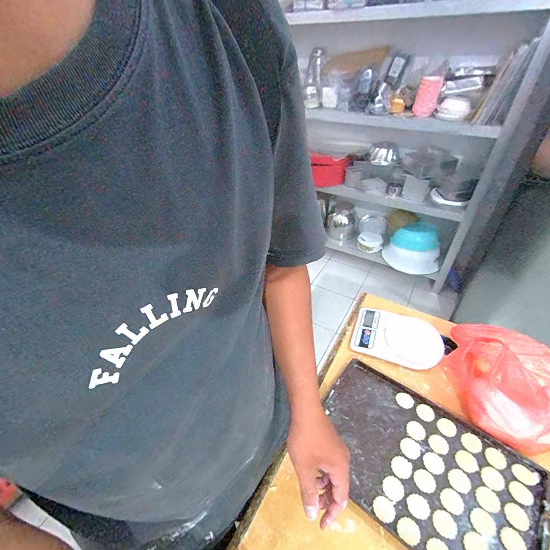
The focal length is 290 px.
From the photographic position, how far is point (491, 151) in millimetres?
1334

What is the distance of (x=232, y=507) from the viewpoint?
44.6cm

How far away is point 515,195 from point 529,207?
7.9cm

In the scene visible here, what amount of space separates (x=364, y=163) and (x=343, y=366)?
4.870ft

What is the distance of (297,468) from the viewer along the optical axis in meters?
0.366

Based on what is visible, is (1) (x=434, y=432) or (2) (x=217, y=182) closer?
(2) (x=217, y=182)

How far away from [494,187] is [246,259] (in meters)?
1.685

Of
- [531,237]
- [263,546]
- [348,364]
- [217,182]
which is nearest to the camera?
[217,182]

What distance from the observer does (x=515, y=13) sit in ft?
3.691

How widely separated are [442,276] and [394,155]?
80.5 cm

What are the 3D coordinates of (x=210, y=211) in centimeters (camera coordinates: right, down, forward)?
(-4.2, -4.1, 18.6)

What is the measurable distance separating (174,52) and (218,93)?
0.097 ft

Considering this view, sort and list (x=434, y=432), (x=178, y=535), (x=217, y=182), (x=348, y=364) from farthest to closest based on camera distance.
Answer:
(x=348, y=364), (x=434, y=432), (x=178, y=535), (x=217, y=182)

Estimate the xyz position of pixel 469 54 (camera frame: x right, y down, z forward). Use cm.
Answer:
(90.3, -102.2, 132.6)

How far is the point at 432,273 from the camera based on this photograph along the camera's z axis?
1808 mm

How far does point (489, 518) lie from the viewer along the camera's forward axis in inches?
18.09

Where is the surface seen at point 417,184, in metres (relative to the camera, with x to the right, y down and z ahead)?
(0.800, -0.509, 1.607)

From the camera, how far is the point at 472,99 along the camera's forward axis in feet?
4.209

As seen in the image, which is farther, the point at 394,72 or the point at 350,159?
the point at 350,159

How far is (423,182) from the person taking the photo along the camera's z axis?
1.582 meters

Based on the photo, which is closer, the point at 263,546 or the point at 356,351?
the point at 263,546

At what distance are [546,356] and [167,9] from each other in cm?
85.8

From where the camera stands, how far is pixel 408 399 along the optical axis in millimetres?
602
